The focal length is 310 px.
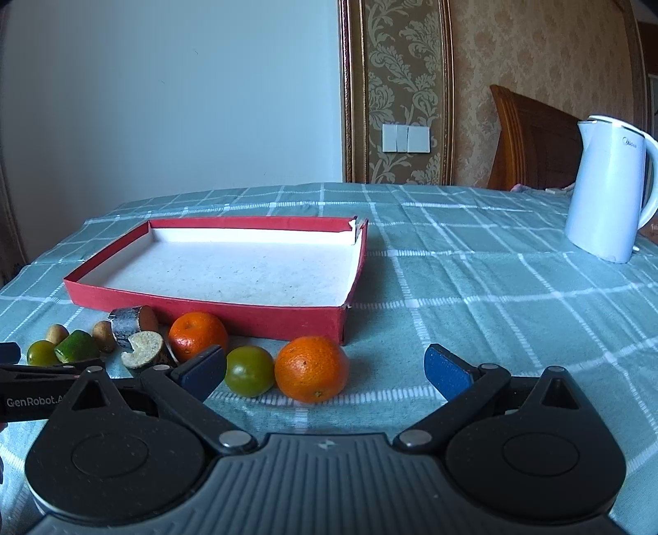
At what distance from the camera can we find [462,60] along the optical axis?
855 millimetres

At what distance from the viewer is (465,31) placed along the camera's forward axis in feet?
2.62

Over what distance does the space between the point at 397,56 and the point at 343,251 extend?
78.8cm

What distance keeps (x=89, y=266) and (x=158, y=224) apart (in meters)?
0.14

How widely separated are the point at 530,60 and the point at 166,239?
5.108ft

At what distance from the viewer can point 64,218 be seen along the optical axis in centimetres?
77.1

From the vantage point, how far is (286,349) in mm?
175

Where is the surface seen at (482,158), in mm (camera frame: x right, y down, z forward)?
(624, -462, 1057)

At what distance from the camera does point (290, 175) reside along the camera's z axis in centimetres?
93.5

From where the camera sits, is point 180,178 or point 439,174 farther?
point 439,174

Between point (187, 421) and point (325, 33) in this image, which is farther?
point (325, 33)

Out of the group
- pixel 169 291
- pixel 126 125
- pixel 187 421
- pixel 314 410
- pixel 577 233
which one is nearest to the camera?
pixel 187 421

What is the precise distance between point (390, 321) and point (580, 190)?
0.43 metres

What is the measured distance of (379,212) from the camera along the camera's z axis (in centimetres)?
51.0

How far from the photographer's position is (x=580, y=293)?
27.2 centimetres

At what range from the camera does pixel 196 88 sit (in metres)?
0.74

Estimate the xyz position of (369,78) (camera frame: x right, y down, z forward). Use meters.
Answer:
(0.131, -0.582, 0.781)

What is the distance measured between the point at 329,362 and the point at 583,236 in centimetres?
49.0

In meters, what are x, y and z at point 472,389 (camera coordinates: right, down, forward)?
(0.040, 0.032, 0.074)

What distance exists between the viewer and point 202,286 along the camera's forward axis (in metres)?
0.31

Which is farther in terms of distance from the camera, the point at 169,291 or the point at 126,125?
the point at 126,125

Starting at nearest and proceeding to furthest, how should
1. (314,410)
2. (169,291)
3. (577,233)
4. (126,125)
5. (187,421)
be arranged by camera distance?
(187,421)
(314,410)
(169,291)
(577,233)
(126,125)

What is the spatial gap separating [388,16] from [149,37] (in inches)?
29.13
